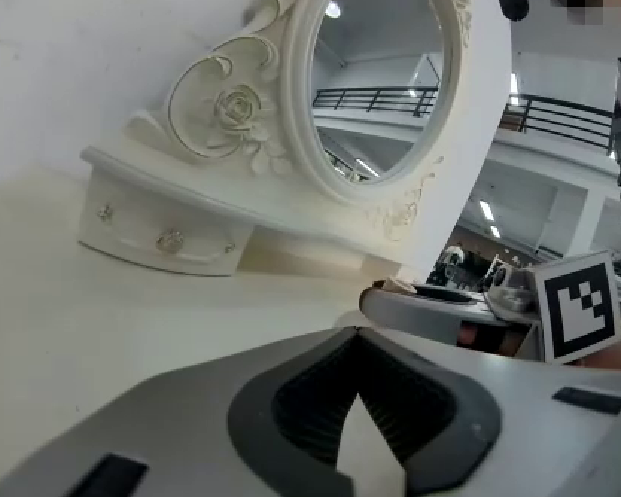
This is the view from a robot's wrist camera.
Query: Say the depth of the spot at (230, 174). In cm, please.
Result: ~32.1 cm
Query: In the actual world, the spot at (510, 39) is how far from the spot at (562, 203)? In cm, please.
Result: ~309.4 cm
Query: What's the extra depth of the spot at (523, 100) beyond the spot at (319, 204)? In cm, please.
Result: ~148.2 cm
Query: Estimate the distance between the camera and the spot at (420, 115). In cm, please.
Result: ~306.7 cm
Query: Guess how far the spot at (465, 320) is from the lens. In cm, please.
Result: ~12.9 cm
